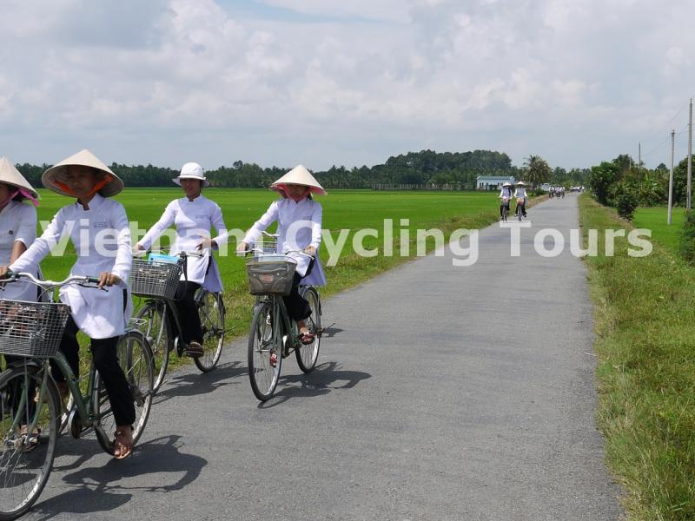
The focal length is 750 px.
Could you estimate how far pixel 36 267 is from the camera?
16.5 feet

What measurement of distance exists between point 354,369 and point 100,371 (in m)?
3.16

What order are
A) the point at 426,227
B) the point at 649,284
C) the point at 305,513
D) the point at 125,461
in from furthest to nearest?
the point at 426,227 → the point at 649,284 → the point at 125,461 → the point at 305,513

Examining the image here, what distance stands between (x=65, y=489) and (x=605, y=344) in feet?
18.9

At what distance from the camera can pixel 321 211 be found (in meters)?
6.98

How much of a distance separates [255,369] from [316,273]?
5.16 feet

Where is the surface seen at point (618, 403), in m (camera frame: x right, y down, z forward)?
(2.04, 1.08, 5.66)

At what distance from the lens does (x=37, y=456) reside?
4.18m

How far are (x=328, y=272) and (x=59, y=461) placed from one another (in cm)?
1064

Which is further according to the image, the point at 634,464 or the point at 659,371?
the point at 659,371

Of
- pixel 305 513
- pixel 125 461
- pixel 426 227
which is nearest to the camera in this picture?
pixel 305 513

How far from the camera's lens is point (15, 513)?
3775 millimetres

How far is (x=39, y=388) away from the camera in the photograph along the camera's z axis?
4078 mm

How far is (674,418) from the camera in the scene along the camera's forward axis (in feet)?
17.0

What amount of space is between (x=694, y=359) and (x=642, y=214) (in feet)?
178

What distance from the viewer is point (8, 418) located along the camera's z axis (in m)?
4.03

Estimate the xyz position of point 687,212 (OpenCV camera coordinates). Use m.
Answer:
(9.15, -1.30, 20.23)

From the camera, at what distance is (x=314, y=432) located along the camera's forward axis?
17.0 ft

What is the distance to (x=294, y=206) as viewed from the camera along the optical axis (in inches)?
274

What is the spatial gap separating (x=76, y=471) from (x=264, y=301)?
2.06 meters

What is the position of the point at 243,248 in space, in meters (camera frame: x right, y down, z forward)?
(-0.91, -0.10, 6.57)

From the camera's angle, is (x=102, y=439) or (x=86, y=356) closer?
(x=102, y=439)

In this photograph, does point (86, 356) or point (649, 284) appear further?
point (649, 284)
